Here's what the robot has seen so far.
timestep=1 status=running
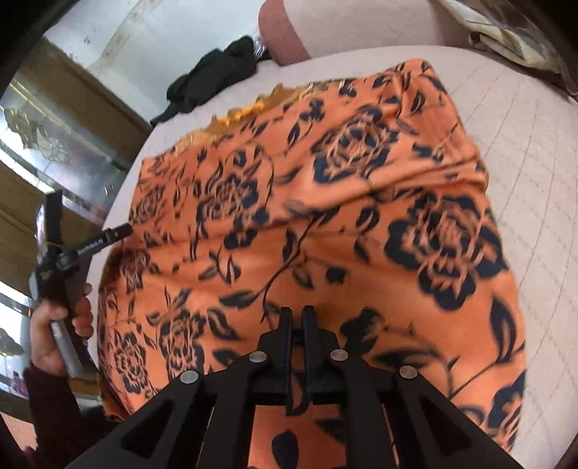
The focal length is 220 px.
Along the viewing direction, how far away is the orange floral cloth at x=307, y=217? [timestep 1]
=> 15.1 cm, roughly.
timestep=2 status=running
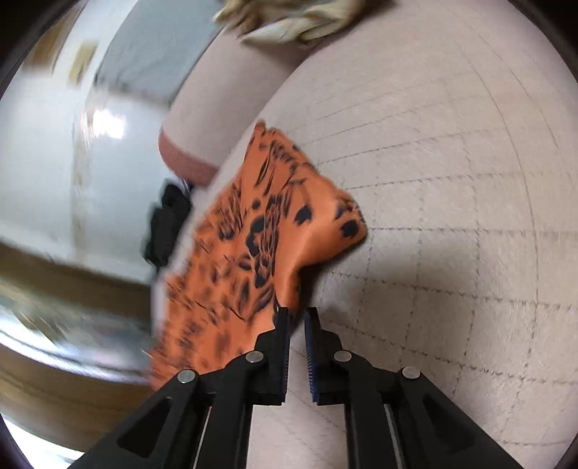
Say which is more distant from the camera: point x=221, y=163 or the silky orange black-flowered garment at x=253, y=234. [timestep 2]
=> That would be point x=221, y=163.
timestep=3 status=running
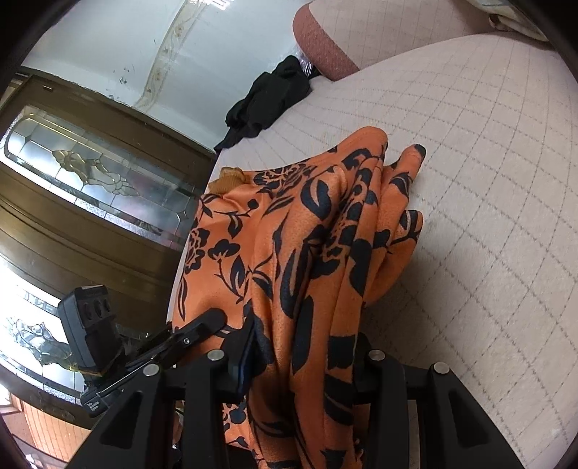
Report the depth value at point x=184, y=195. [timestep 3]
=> 98.5 cm, roughly.
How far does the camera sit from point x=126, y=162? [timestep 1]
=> Close to 78.7 cm.
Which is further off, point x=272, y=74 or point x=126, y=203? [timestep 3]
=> Point x=126, y=203 is the farther one.
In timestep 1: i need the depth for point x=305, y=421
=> Looks like 9.5 cm.
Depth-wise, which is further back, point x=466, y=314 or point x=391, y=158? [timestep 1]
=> The farther one is point x=391, y=158.
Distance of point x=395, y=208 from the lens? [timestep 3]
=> 9.2 cm, roughly.
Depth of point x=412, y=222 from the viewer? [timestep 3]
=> It's 10.3 cm away.
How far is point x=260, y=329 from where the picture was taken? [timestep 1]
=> Around 13.4 cm.
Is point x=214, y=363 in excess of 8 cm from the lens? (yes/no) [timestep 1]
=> yes
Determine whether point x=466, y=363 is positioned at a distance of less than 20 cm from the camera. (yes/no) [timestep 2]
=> yes
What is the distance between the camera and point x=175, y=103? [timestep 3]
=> That's 81.1 cm.
